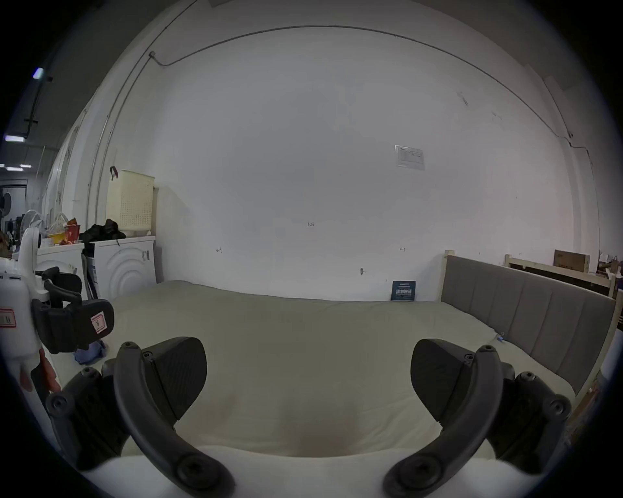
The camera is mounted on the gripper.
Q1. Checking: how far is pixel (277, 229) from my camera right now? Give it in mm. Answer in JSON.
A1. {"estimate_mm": 1140}

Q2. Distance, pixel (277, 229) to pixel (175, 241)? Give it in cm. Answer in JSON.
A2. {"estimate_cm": 87.3}

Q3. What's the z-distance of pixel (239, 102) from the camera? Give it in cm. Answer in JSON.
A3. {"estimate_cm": 107.6}

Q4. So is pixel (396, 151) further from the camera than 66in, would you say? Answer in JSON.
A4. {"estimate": false}

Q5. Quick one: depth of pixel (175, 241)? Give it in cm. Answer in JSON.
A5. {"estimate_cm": 120.5}

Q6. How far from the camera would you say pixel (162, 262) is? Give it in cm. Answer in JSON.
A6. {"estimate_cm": 122.8}

